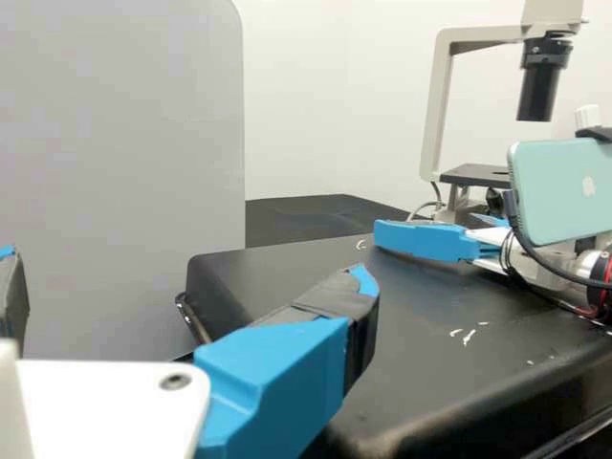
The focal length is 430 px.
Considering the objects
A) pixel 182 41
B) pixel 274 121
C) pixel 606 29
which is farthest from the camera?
pixel 274 121

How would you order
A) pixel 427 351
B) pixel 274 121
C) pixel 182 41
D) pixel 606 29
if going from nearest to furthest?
pixel 427 351
pixel 182 41
pixel 606 29
pixel 274 121

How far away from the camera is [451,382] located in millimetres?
184

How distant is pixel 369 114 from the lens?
3.349 feet

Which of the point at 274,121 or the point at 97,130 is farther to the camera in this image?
the point at 274,121

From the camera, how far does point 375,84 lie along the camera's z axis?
3.278 feet

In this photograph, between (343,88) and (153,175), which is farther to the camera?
(343,88)

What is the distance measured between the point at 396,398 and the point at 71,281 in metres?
0.23

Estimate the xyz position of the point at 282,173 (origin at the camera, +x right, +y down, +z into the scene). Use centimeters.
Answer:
(-5.1, -13.8, 102.3)

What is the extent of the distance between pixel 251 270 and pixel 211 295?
34 mm

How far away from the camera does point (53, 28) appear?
0.844ft

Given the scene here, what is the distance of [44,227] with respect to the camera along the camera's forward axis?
0.28m

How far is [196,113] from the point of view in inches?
12.59

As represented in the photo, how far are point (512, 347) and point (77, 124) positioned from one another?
0.28 m

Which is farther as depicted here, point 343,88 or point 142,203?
point 343,88

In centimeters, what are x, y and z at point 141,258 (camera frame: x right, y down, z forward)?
(-12.1, 2.0, 31.9)

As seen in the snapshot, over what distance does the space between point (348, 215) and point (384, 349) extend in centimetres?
61.8

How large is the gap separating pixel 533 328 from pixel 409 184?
757mm

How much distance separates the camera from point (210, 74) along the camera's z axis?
31.9 centimetres

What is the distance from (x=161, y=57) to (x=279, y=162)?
717 mm

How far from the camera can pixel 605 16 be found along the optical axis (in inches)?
26.37

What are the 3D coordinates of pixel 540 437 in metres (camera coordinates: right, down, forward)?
(0.103, 0.090, 0.189)

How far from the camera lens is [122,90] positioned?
287mm
